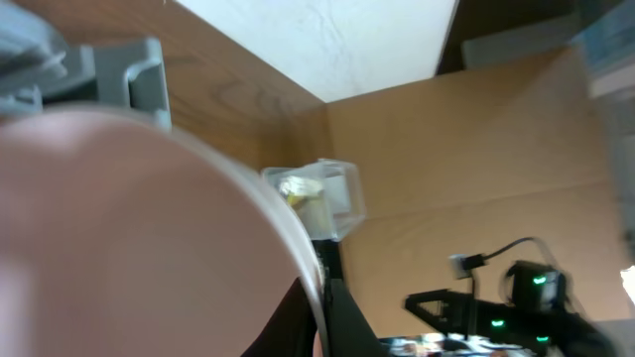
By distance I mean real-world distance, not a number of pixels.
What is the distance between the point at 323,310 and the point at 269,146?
51.7 centimetres

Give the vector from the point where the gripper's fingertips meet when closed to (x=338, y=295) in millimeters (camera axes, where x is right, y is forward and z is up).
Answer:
(6, -16, 5)

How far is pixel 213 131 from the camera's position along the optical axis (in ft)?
1.372

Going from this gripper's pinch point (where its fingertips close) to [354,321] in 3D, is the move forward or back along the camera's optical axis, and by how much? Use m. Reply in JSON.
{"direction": "back", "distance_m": 0.029}

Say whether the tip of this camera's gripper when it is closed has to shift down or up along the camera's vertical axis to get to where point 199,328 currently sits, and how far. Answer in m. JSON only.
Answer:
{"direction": "down", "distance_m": 0.022}

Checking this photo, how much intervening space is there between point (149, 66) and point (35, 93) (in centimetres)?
7.8

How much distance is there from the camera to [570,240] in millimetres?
927

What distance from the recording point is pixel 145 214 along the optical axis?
0.386 feet

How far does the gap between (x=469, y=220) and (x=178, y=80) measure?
3.024 feet

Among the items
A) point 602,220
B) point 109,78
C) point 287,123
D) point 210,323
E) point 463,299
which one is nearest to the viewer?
point 210,323

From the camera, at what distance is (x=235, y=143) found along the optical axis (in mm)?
466

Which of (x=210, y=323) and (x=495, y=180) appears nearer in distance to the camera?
(x=210, y=323)

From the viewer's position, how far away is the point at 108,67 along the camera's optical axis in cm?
19.0

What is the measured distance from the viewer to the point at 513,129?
3.115 ft

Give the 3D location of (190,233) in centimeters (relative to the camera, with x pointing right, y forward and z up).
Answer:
(-4.8, 11.8, -2.0)

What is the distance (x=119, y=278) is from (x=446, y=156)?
100.4 centimetres

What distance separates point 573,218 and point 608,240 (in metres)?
0.103

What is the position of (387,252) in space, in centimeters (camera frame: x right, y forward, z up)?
(22.3, 107.2, -24.4)

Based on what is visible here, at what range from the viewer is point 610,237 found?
900 millimetres

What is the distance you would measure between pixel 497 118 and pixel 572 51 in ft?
0.875

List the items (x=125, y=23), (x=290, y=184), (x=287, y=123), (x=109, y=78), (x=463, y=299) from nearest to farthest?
(x=109, y=78), (x=125, y=23), (x=463, y=299), (x=290, y=184), (x=287, y=123)

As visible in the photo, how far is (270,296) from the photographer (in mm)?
112

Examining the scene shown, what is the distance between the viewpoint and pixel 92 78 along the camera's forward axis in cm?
19.3

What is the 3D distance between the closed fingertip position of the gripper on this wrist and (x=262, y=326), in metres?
0.032

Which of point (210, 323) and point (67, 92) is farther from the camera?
point (67, 92)

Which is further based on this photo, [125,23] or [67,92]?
[125,23]

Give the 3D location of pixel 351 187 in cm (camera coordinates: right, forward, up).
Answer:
(7.6, 78.6, -2.2)
